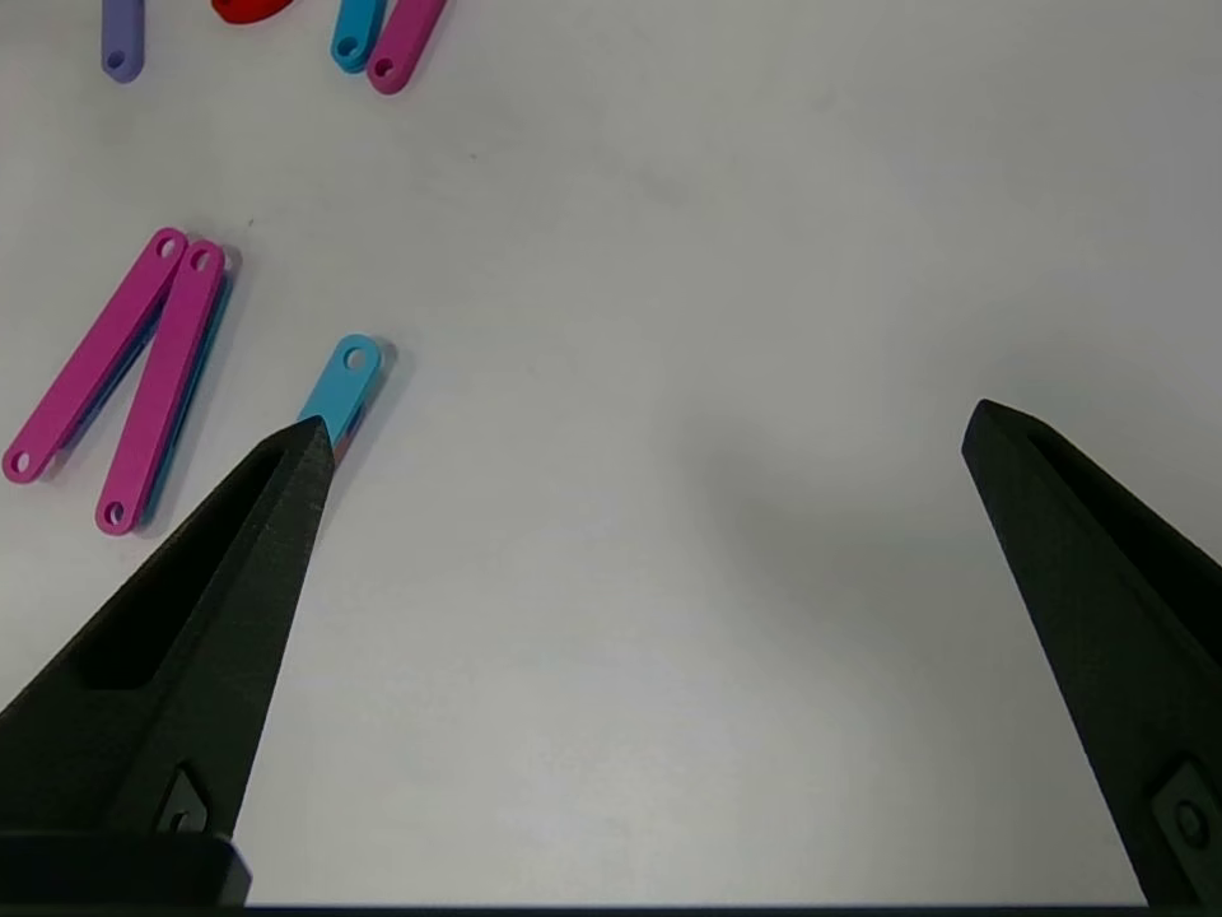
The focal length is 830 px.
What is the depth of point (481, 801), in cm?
29.1
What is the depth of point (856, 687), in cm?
27.1
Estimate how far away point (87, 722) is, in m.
0.075
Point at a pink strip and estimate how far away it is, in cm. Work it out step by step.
Pixel: (129, 310)
Edges: (13, 481), (182, 233)
Apparent size = √((182 − 13)² + (481 − 233)²) = 300 px
Physical size ≈ 13.0 cm
Depth = focal length × physical size / apparent size = 830 × 13.0 / 300 = 36.0 cm
